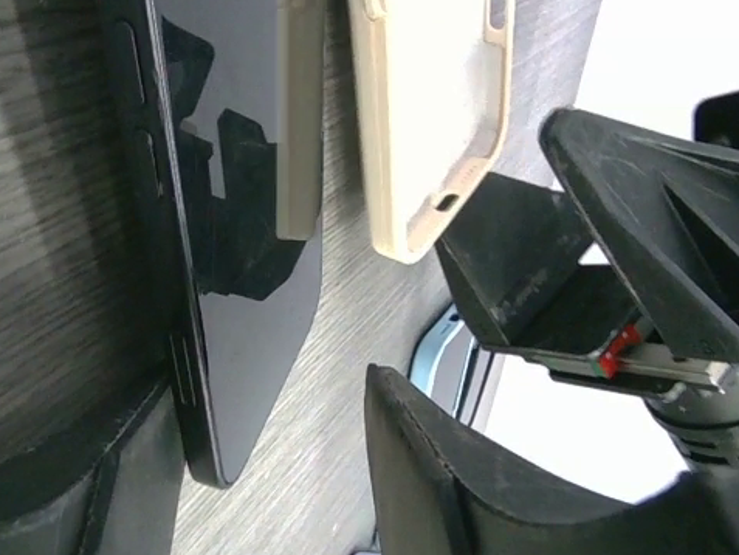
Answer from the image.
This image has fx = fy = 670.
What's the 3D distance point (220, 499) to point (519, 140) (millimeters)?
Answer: Just about 271 mm.
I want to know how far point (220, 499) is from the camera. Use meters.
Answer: Roughly 0.185 m from the viewpoint.
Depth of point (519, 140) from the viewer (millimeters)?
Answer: About 383 mm.
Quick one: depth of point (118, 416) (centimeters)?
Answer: The depth is 9.7 cm.
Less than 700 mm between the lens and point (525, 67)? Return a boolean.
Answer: true
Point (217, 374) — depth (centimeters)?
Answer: 13.8 cm from the camera.
